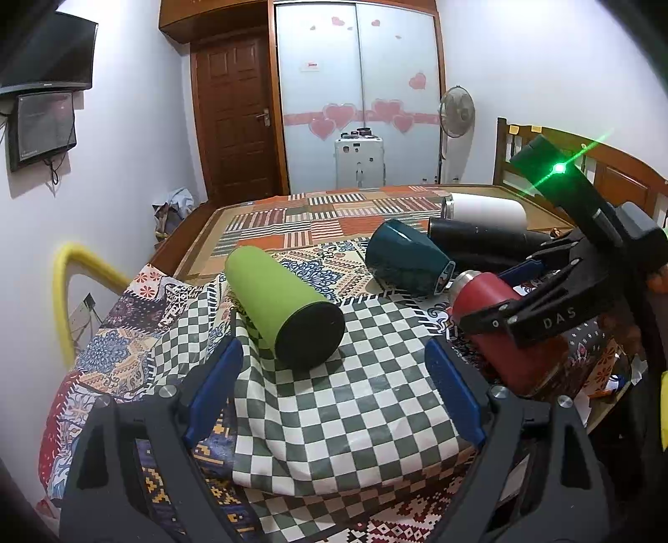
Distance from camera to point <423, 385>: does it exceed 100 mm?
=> yes
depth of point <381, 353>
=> about 213 mm
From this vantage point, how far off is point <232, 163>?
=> about 2397 mm
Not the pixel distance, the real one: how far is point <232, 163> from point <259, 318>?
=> about 2678 mm
